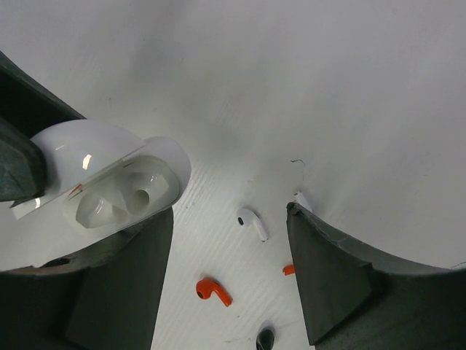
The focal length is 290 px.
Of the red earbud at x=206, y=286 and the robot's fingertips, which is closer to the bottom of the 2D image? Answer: the red earbud at x=206, y=286
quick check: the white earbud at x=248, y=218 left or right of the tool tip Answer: right
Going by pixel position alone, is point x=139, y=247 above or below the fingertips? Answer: below
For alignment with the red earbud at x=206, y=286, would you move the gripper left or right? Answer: left
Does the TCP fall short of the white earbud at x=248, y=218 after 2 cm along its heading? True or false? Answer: true
